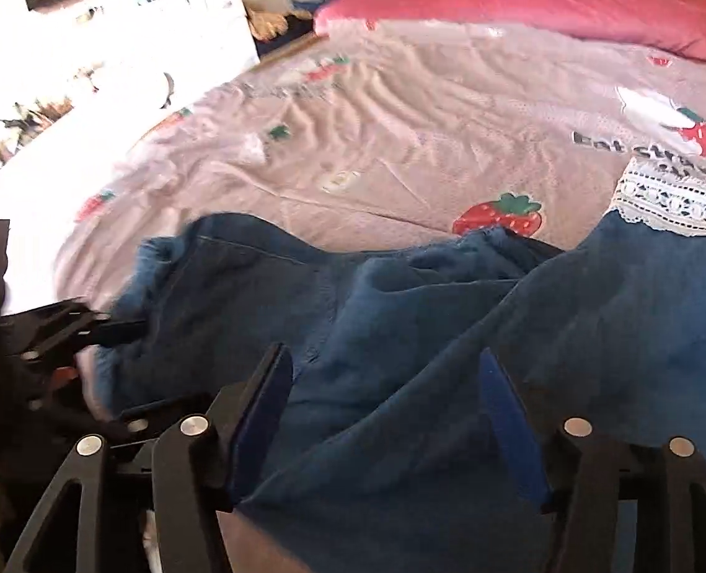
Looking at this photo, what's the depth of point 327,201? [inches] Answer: Approximately 12.5 inches.
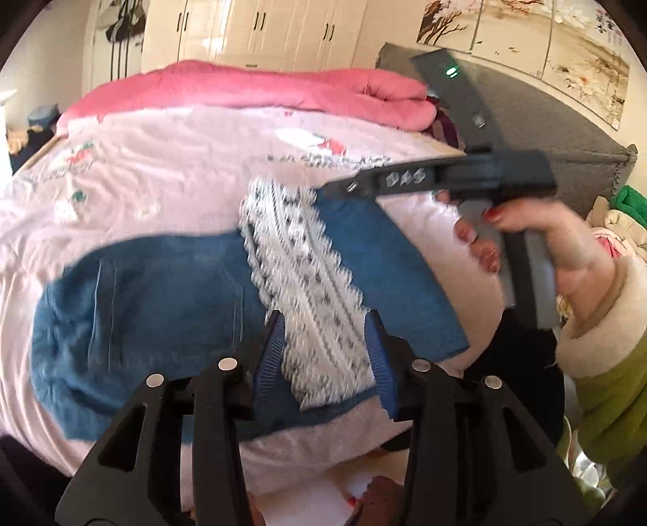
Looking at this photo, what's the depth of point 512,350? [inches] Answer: Approximately 8.4 inches.
